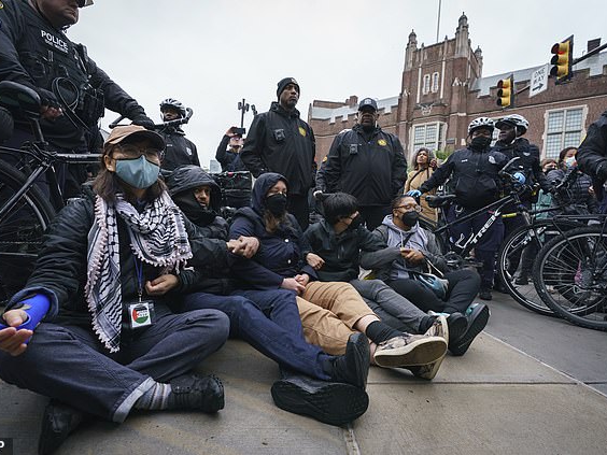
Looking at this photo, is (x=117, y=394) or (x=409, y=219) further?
(x=409, y=219)

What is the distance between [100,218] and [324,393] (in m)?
1.25

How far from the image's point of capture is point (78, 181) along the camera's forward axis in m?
2.55

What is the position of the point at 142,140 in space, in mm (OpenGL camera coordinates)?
(-795, 431, -1833)

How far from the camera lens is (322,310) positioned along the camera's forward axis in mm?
2163

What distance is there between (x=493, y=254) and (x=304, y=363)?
3214 millimetres

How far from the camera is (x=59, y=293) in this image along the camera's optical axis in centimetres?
146

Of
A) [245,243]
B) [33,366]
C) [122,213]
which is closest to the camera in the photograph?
[33,366]

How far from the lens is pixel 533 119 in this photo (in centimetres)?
2170

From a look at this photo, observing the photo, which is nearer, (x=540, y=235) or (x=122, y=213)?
(x=122, y=213)

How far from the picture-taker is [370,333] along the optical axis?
2.00m

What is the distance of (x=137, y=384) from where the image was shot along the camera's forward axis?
1434 mm

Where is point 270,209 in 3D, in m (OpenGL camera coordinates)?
(-0.23, 0.13, -2.57)

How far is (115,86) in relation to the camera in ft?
9.58

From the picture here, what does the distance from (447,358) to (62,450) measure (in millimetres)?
1998

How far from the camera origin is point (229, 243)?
7.66ft

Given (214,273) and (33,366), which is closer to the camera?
(33,366)

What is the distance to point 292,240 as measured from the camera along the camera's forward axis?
8.82 feet

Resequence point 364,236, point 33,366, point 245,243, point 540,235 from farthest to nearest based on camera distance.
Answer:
point 540,235
point 364,236
point 245,243
point 33,366

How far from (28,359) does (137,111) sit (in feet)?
6.73

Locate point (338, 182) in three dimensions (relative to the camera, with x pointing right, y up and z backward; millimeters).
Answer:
(402, 520, -4221)

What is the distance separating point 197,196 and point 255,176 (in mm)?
1526

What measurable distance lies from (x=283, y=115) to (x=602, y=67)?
24060 millimetres
